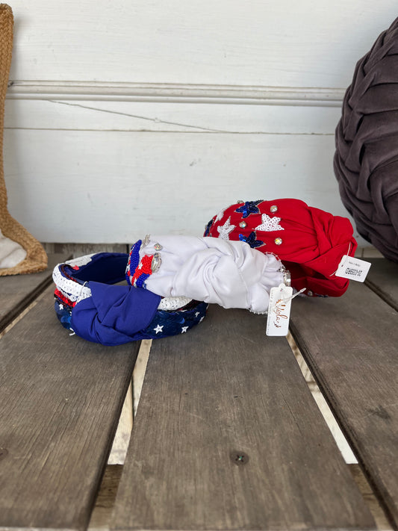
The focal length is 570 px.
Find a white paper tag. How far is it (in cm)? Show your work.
Position in the image: (279, 310)
Edges: (275, 334), (282, 284)
Apparent span = √((282 − 275)² + (334 − 284)²) = 50 px
Real span ≈ 4.8 cm
Depth = focal length × real span ÷ apparent span = 570 × 4.8 ÷ 50 = 54.7 cm
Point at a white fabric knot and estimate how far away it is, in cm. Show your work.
Position in the image: (213, 270)
Edges: (140, 257), (280, 282)
Apparent span = √((280 − 140)² + (282 − 257)²) = 142 px
Real span ≈ 13.1 cm
Depth = focal length × real span ÷ apparent span = 570 × 13.1 ÷ 142 = 52.6 cm
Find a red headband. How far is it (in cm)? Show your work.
Position in the image: (293, 239)
Edges: (221, 210), (352, 255)
Apparent span = √((352 − 221)² + (255 − 210)²) = 139 px
Real span ≈ 13.9 cm
Depth = focal length × real span ÷ apparent span = 570 × 13.9 ÷ 139 = 57.0 cm
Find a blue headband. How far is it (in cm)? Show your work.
Position in the image: (116, 303)
Edges: (56, 285), (195, 324)
Apparent span = √((195 − 56)² + (324 − 285)²) = 144 px
Real span ≈ 13.4 cm
Depth = focal length × real span ÷ apparent span = 570 × 13.4 ÷ 144 = 53.0 cm
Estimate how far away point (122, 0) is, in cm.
72.7
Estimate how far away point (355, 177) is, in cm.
62.5
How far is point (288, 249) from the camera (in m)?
0.561
